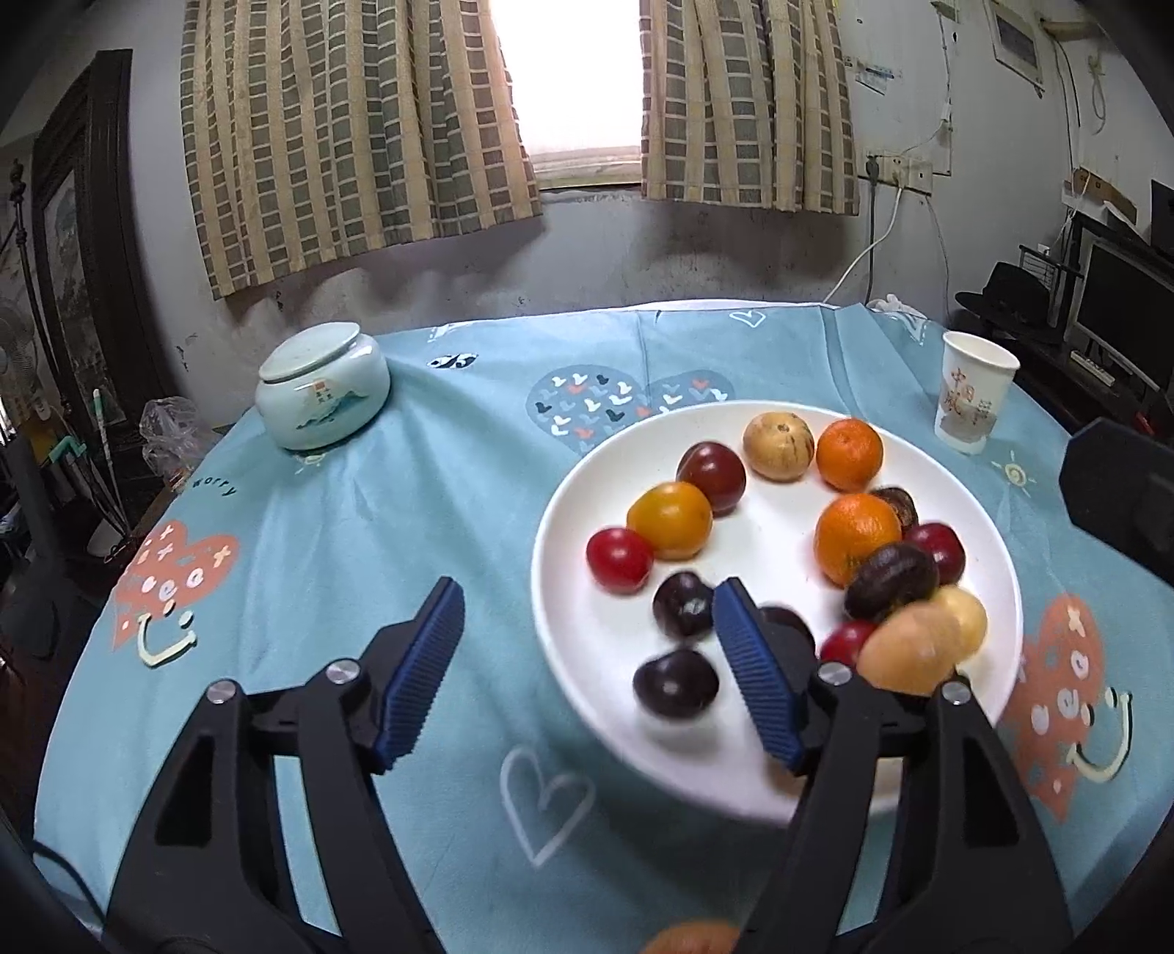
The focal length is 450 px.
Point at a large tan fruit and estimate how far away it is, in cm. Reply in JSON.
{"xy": [909, 650], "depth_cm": 10.6}
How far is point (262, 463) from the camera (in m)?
0.347
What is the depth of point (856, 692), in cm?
6.5
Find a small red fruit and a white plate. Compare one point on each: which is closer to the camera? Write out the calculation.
Small red fruit: at (619, 560), depth ~ 20.2 cm
White plate: at (777, 514), depth ~ 24.7 cm
Comparison: 20.2 < 24.7
Closer to the camera: small red fruit
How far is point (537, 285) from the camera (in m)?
0.949
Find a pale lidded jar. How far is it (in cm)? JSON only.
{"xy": [322, 386], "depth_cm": 32.7}
